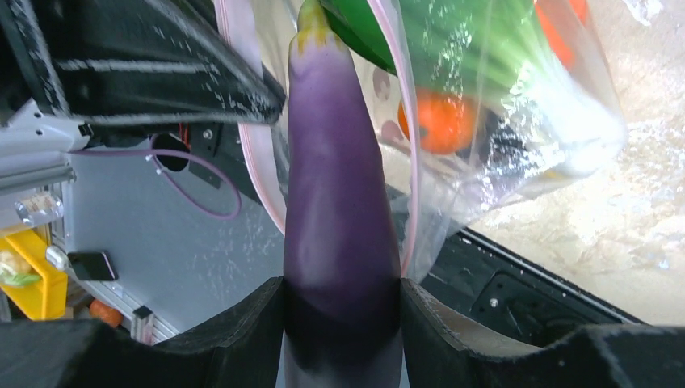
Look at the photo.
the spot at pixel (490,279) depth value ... 401 mm
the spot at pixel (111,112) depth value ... 137 mm
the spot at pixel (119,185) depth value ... 656 mm
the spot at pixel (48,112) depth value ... 129 mm
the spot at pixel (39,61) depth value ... 115 mm
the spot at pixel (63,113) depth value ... 128 mm
